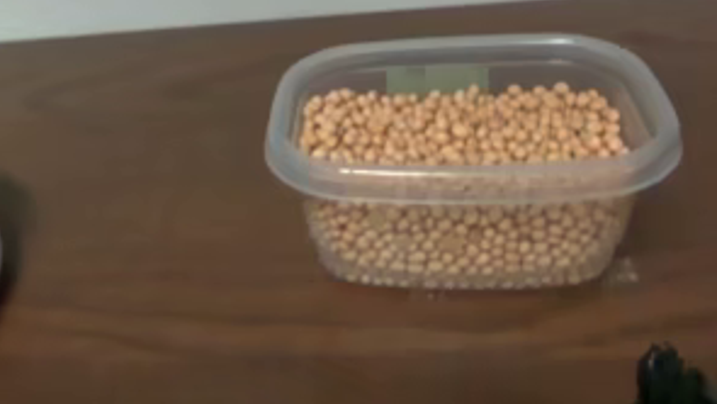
farther one between point (686, 83) and point (285, 266) = point (686, 83)
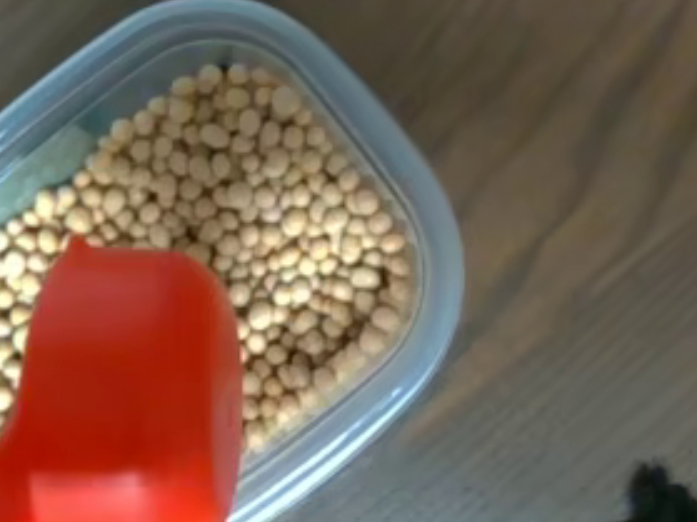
farther one between point (236, 51) and point (533, 121) = point (533, 121)
